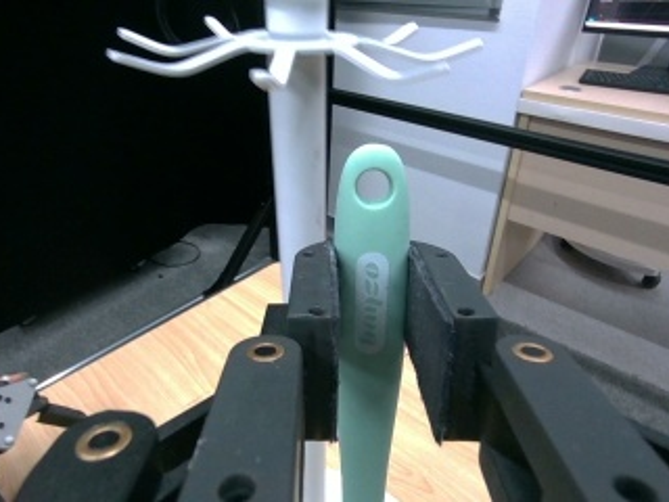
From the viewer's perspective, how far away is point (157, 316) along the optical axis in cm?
162.6

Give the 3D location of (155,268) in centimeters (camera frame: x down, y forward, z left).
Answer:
(7.4, 186.6, 73.7)

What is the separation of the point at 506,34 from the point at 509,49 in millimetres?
39

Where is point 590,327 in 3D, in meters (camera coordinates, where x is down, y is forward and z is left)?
(0.268, 1.589, -0.897)

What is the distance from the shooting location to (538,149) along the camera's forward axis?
1.042 metres

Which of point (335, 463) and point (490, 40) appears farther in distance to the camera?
point (490, 40)

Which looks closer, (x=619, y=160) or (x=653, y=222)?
(x=619, y=160)

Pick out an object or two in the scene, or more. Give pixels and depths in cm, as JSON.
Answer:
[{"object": "hooks", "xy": [291, 47], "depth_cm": 13.0}]

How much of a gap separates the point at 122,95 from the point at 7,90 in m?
0.322

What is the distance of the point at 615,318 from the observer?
162.5 cm

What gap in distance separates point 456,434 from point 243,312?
0.610m

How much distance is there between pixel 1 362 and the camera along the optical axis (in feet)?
4.525

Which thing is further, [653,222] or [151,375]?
[653,222]

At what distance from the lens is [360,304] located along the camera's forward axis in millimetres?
110

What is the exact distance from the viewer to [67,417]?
1.462ft

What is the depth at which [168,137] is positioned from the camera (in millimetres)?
1629

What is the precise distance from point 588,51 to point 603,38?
0.160 meters

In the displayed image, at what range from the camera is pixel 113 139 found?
57.52 inches
